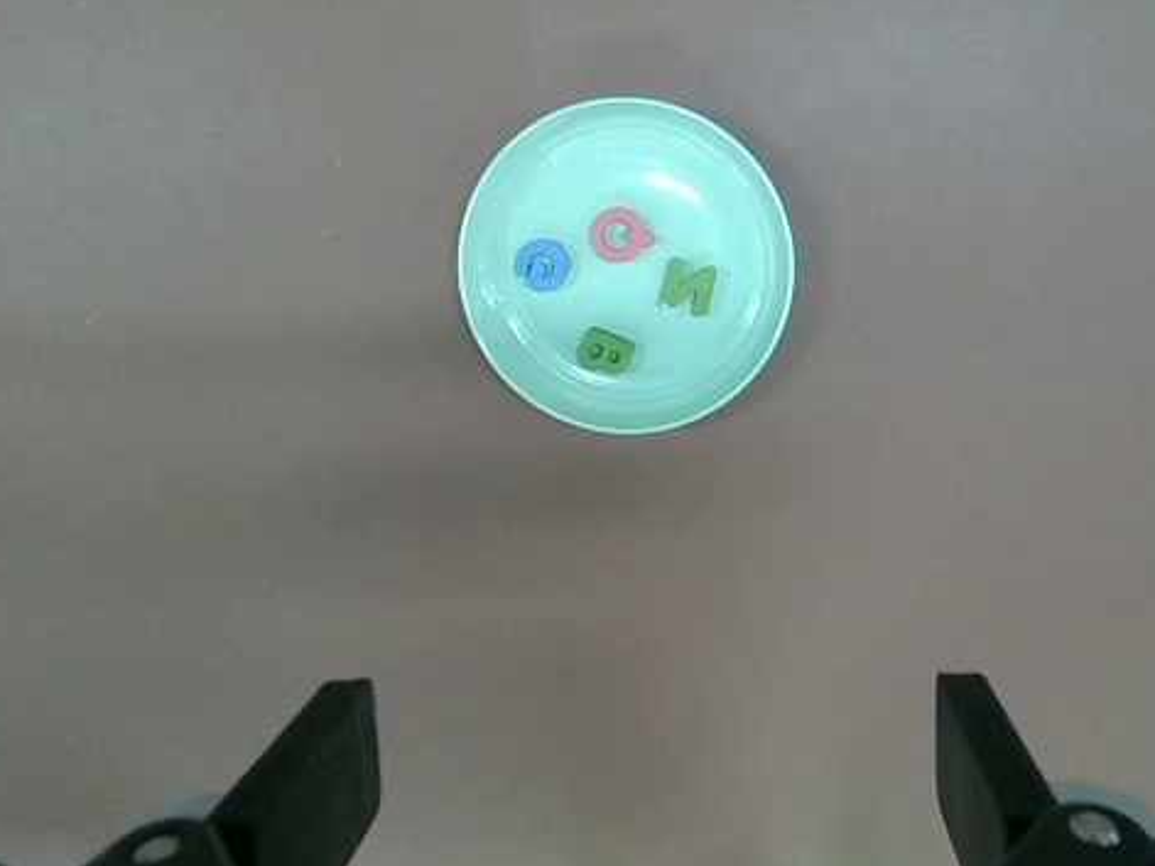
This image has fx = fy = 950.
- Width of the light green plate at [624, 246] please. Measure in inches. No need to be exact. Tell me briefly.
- 8 inches
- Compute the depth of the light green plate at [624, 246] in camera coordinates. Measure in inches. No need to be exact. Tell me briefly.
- It's about 23 inches away.
